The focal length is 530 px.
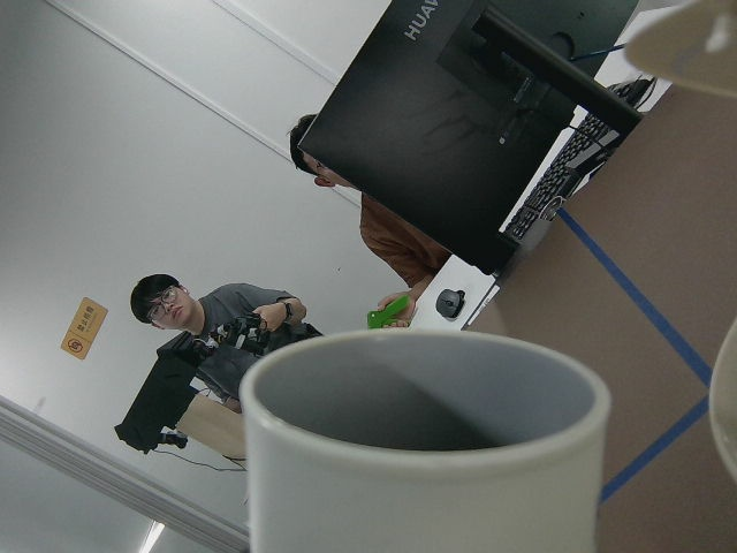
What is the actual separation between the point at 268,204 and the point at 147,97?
76.4 cm

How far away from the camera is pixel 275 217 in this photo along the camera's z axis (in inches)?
108.49

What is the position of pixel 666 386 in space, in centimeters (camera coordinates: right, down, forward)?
(21.3, 8.0, 38.2)

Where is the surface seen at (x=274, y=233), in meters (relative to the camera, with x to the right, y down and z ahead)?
(-0.499, -0.217, 2.786)

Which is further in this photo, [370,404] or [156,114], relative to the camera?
[156,114]

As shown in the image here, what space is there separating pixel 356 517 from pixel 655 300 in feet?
1.409

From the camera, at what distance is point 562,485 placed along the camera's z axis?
0.310ft

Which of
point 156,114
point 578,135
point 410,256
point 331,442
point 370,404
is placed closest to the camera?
point 331,442

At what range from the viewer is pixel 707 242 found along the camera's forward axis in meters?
0.428

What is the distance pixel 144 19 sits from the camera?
246.6 centimetres

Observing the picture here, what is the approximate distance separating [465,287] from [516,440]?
3.561 feet

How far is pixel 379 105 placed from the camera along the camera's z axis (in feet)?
2.492

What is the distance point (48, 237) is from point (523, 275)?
2.908 m

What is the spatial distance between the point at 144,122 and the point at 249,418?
2.851m

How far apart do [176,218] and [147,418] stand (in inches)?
54.51

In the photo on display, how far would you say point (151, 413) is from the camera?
165.7cm

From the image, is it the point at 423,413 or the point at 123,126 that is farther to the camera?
the point at 123,126

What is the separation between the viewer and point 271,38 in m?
2.460

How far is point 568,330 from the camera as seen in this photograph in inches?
21.21

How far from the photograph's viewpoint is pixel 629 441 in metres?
0.383

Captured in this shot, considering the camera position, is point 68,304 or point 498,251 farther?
point 68,304

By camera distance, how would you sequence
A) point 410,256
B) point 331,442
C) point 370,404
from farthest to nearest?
point 410,256 > point 370,404 > point 331,442

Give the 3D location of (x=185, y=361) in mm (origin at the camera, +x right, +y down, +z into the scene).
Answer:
(-545, 256, 1579)
